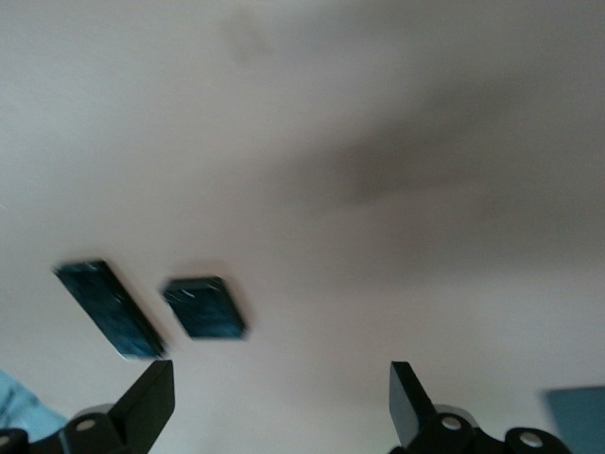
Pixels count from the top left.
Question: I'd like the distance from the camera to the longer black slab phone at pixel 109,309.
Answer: approx. 16.9 inches

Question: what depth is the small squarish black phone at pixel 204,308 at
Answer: approx. 15.0 inches

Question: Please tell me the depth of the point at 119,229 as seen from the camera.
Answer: approx. 14.2 inches

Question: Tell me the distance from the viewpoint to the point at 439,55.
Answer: approx. 8.4 inches

